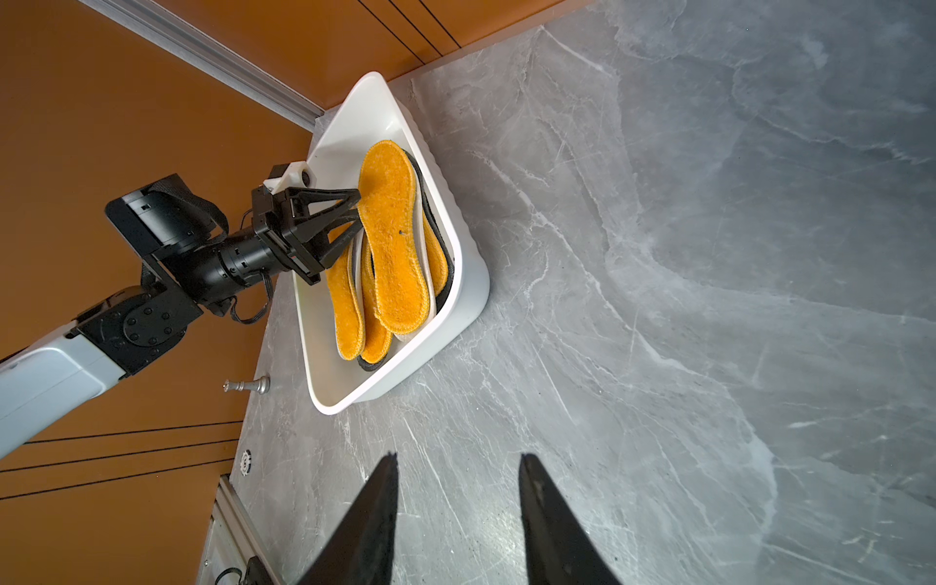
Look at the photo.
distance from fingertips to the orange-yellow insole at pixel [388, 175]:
0.36 metres.
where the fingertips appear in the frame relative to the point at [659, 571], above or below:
Above.
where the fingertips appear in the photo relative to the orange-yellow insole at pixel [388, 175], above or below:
Below.
